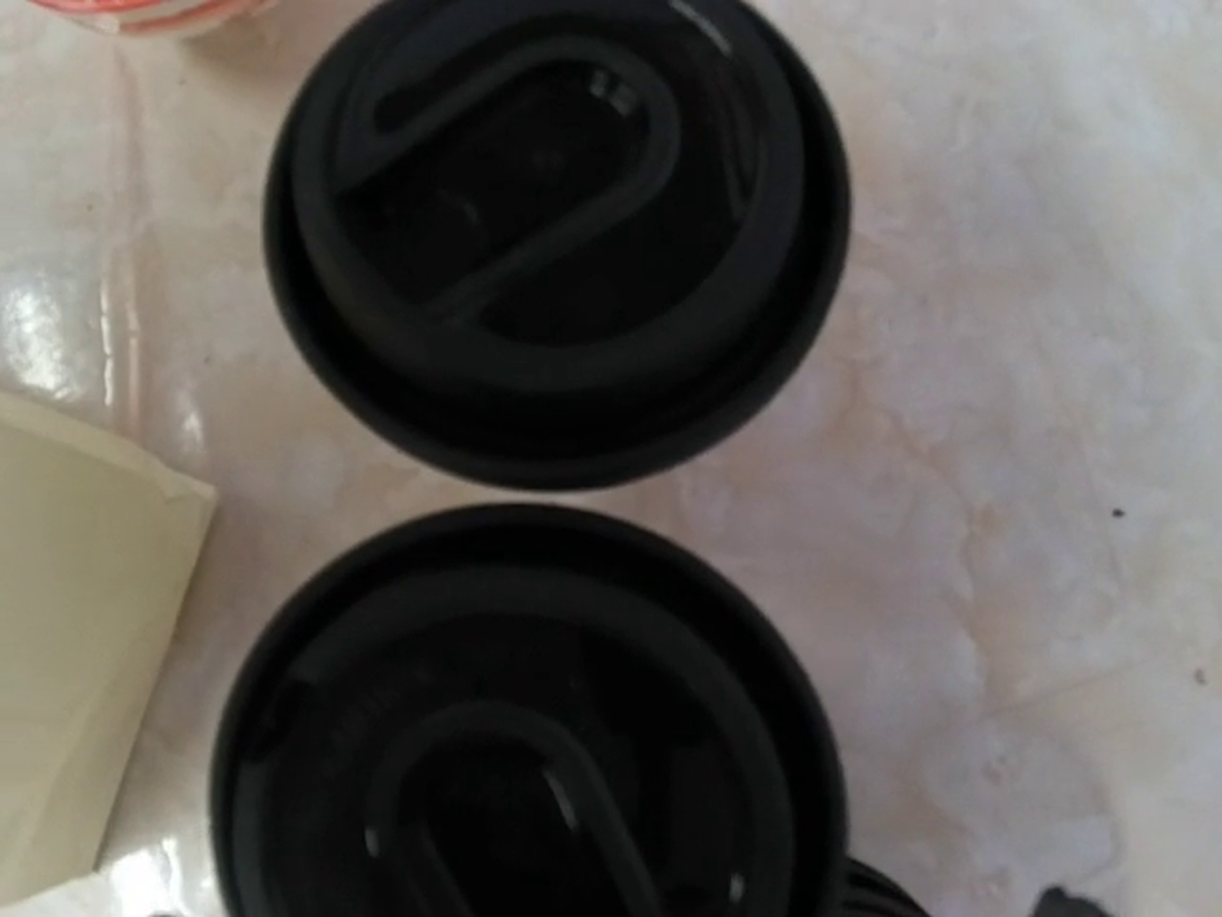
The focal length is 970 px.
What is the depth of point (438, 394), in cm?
13.0
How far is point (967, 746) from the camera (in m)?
0.229
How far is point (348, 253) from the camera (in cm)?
12.7
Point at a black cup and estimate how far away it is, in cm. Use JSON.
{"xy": [558, 218], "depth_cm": 12.9}
